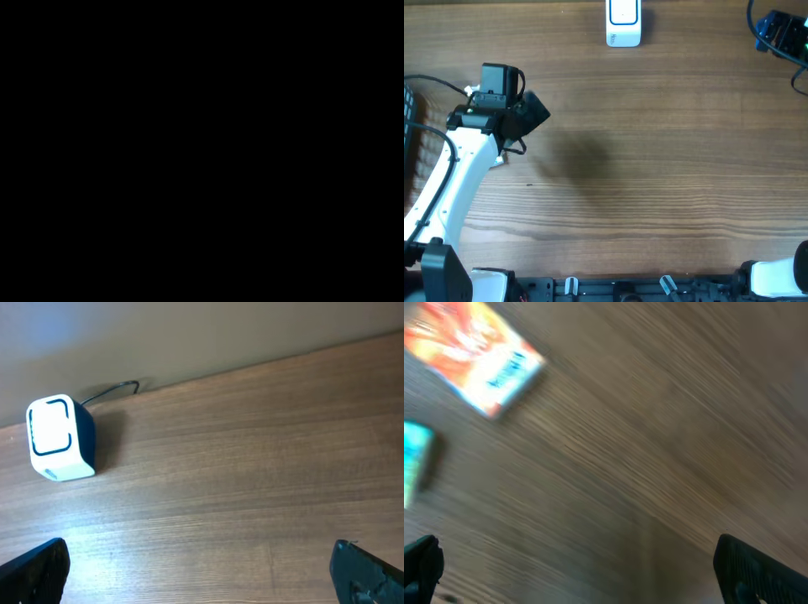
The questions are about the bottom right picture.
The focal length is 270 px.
[INFO] Wrist camera up/down from the gripper's centerline toward the orange box at pixel (469, 357): Up
[INFO] lateral correction for the orange box at pixel (469, 357): Left
[INFO] TCP approach distance the orange box at pixel (469, 357): 10 cm
